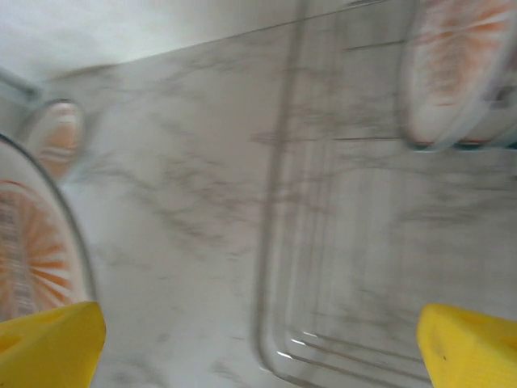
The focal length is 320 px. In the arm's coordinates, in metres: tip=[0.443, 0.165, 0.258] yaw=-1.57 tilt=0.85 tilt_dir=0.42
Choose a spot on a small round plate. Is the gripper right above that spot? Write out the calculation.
Small round plate: at (451, 73)
Where the gripper would land: (369, 309)
Error right in the picture ≈ 0.090 m
Error up in the picture ≈ 0.173 m
Picture right, in the arm's axes = (cos(yaw), sin(yaw)) = (cos(-1.57), sin(-1.57)) = (0.001, -1.000)
Picture up, in the arm's axes = (-sin(yaw), cos(yaw)) = (1.000, 0.001)
Move = error right * picture right + error up * picture up = 0.090 * (0.001, -1.000) + 0.173 * (1.000, 0.001) = (0.173, -0.090) m
New position = tip + move = (0.443, 0.165) + (0.173, -0.090) = (0.616, 0.075) m
Distance to move = sqrt(0.173^2 + (-0.090)^2) = 0.195 m
Lined up (within 0.02 m)? 0.195 >= 0.02, so no
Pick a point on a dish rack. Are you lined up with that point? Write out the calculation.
Dish rack: at (279, 242)
Where the gripper would land: (369, 309)
Error right in the picture ≈ -0.090 m
Error up in the picture ≈ 0.071 m
Picture right, in the arm's axes = (cos(yaw), sin(yaw)) = (cos(-1.57), sin(-1.57)) = (0.001, -1.000)
Picture up, in the arm's axes = (-sin(yaw), cos(yaw)) = (1.000, 0.001)
Move = error right * picture right + error up * picture up = -0.090 * (0.001, -1.000) + 0.071 * (1.000, 0.001) = (0.071, 0.090) m
New position = tip + move = (0.443, 0.165) + (0.071, 0.090) = (0.514, 0.255) m
Distance to move = sqrt(0.071^2 + 0.090^2) = 0.115 m
Lined up (within 0.02 m)? 0.115 >= 0.02, so no
